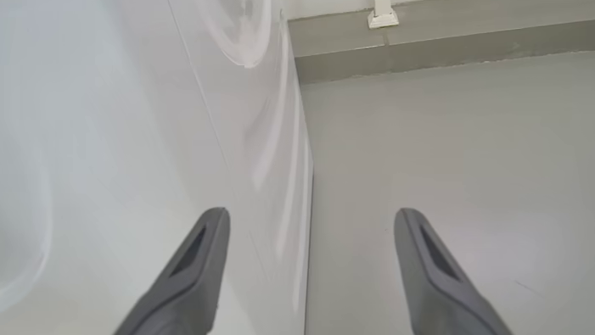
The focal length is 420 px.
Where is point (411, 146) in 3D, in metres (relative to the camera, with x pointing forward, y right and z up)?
(0.747, 0.206, 0.038)

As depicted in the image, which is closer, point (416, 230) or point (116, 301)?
point (416, 230)

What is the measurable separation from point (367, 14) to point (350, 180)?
0.510 m

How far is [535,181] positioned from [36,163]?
654 mm

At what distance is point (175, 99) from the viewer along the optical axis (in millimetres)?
208

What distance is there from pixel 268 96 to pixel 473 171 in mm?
416

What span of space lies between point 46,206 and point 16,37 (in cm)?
10.9

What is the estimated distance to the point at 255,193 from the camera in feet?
1.113

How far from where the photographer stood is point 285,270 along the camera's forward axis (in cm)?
43.2

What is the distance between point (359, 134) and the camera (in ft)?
2.615

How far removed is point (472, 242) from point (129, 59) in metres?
0.532

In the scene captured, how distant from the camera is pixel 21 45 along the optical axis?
172 mm

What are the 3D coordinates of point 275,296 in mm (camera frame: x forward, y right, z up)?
(387, -19, -119)

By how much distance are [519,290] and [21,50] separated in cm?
55.6

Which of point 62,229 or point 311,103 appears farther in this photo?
point 311,103

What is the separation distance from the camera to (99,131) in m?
0.200

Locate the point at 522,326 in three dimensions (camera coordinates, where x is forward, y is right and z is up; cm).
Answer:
(47.9, 25.9, -18.3)

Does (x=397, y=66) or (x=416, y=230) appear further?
(x=397, y=66)

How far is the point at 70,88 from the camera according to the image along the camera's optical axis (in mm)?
185

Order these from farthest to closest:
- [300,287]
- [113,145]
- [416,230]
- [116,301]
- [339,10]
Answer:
1. [339,10]
2. [300,287]
3. [116,301]
4. [113,145]
5. [416,230]

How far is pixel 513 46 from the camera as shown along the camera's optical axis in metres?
0.883

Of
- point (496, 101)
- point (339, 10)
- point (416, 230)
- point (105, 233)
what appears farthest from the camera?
point (339, 10)

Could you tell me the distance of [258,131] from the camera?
365 millimetres
